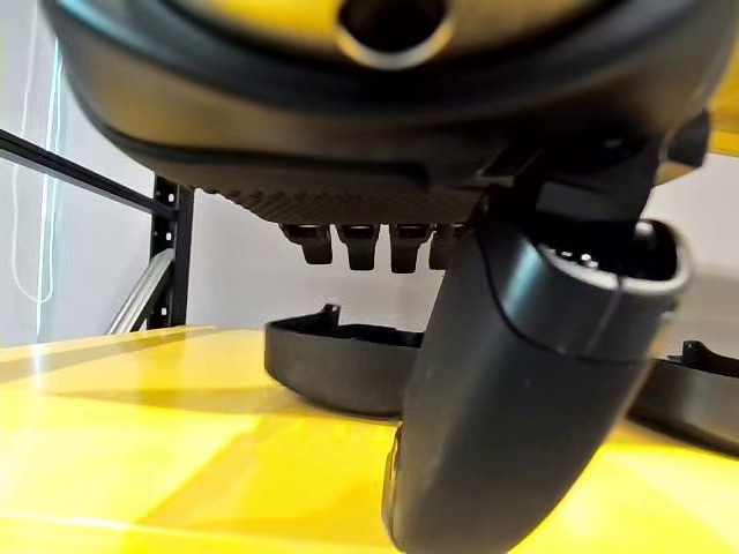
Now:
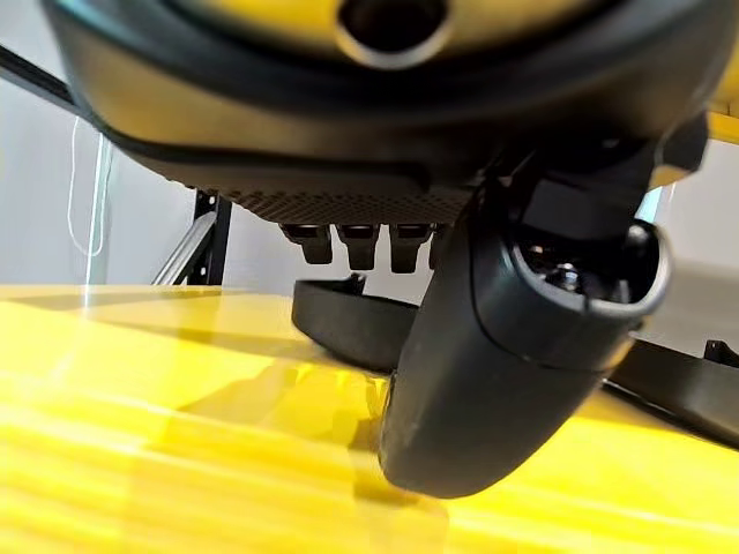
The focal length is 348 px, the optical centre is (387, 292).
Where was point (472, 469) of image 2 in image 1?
on the gripper
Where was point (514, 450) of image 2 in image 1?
on the gripper
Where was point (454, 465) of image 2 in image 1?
on the gripper
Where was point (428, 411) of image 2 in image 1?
on the gripper
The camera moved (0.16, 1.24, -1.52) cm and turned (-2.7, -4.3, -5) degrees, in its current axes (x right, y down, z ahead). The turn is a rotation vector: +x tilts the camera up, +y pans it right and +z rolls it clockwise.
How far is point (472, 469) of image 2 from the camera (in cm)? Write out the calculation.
Match in image 1: it moves with the camera, so can't triangulate
Estimated depth ≈ 6.7 cm
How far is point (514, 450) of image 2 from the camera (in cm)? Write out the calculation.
Match in image 1: it moves with the camera, so can't triangulate
Estimated depth ≈ 6.3 cm
